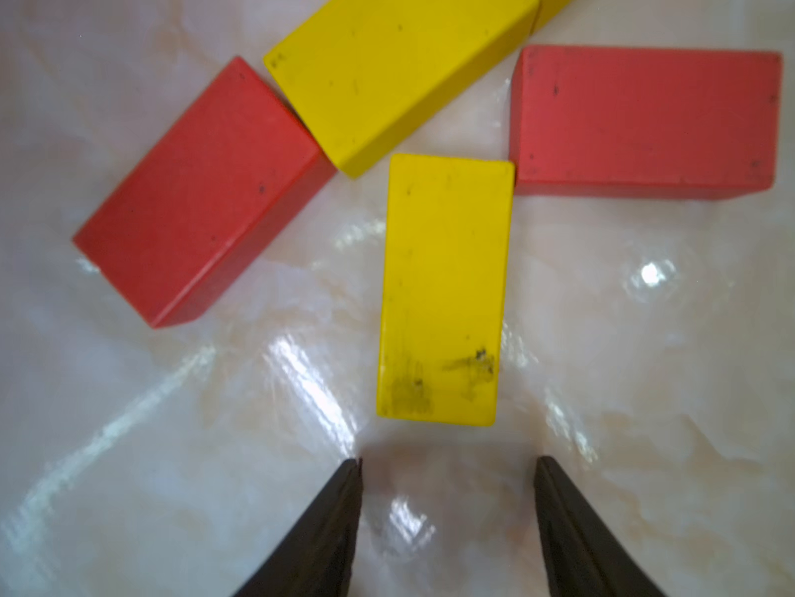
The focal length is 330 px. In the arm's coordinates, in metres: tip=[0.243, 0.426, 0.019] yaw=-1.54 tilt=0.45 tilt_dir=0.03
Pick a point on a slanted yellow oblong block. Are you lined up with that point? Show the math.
Slanted yellow oblong block: at (442, 289)
Spot straight below the gripper: (446, 467)
Offset right in the image: about -0.001 m
Offset up in the image: about 0.050 m
Image right, in the arm's axes = (cos(yaw), sin(yaw)) = (cos(-1.54), sin(-1.54)) = (0.031, -1.000)
Image up, in the arm's axes = (-sin(yaw), cos(yaw)) = (1.000, 0.031)
Move = offset right * image right + offset up * image up = -0.001 * (0.031, -1.000) + 0.050 * (1.000, 0.031) = (0.050, 0.003) m
Target = tip + move = (0.243, 0.426) + (0.050, 0.003) = (0.293, 0.429) m
Distance to move = sqrt(0.050^2 + 0.003^2) = 0.050 m
Lined up (within 0.02 m)? 0.050 >= 0.02, so no
